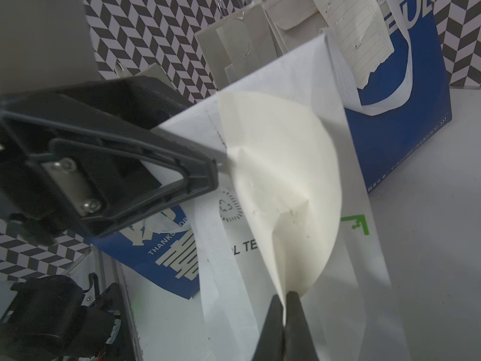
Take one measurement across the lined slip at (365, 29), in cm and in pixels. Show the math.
Actual size ~ 6.1 cm
Edges: (338, 44), (384, 20)
Size in the image = sqrt((384 - 338)**2 + (44 - 20)**2) = 52 px
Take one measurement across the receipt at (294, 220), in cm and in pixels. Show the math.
Actual size ~ 7.8 cm
Edges: (269, 95), (308, 289)
Size in the image = sqrt((308 - 269)**2 + (289 - 95)**2) = 198 px
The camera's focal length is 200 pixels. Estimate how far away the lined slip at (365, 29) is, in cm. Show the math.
Distance = focal length * actual size / size in the image = 200 * 6.1 / 52 = 23.5 cm
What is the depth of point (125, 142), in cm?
8.7
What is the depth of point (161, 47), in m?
0.529
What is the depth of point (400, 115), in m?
0.278
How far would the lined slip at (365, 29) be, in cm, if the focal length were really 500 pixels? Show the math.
Distance = focal length * actual size / size in the image = 500 * 6.1 / 52 = 58.7 cm
